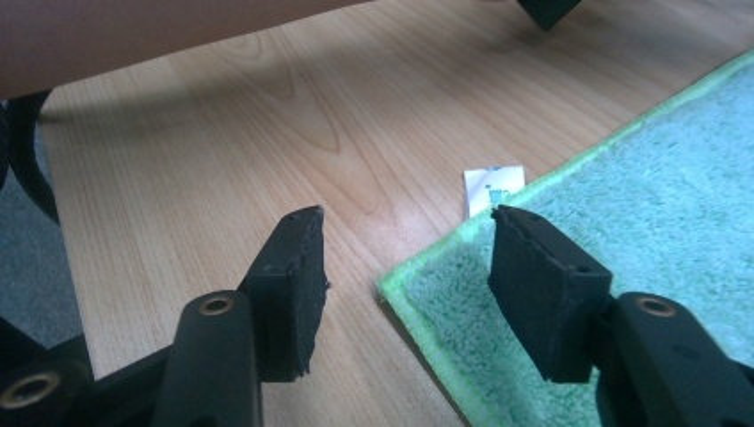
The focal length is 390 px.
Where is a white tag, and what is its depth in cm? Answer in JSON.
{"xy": [493, 182], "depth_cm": 13.9}
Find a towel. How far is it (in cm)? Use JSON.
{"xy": [648, 200], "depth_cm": 13.1}
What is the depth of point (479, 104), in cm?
16.2
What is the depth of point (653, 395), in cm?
5.0
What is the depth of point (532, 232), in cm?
8.3
